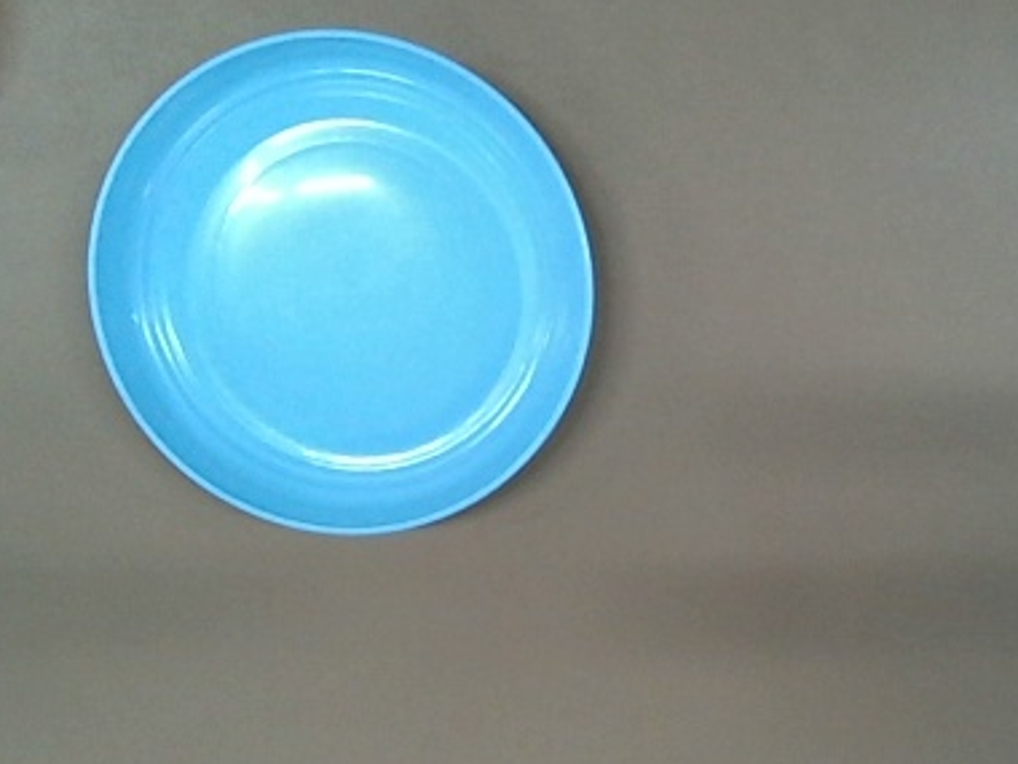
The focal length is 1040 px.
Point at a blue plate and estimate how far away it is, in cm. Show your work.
Pixel: (341, 282)
Opposite edges: (87, 282), (593, 282)
Size in the image = 593 - 87 = 506 px
True size ≈ 20.0 cm
Distance from the camera = focal length * true size / size in the image = 1040 * 20.0 / 506 = 41.1 cm
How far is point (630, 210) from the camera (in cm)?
43.1
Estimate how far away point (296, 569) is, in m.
0.457
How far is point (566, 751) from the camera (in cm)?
48.1
